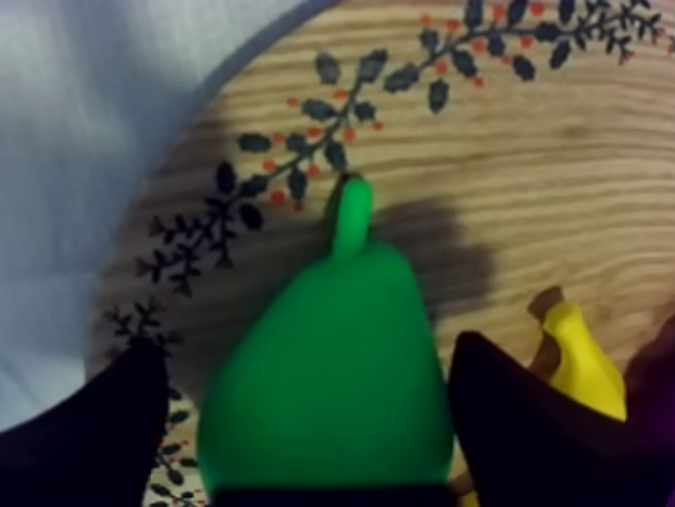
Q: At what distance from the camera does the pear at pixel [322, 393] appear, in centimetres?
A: Close to 11.0 centimetres.
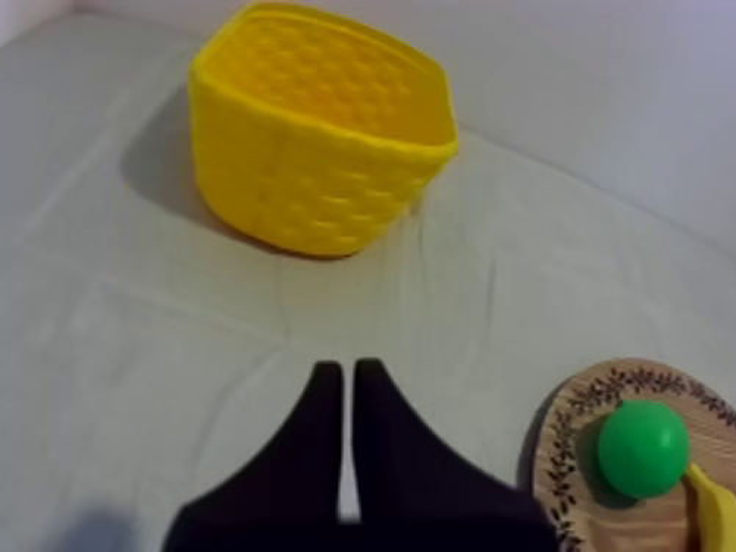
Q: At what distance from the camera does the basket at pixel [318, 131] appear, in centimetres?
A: Close to 33.5 centimetres.
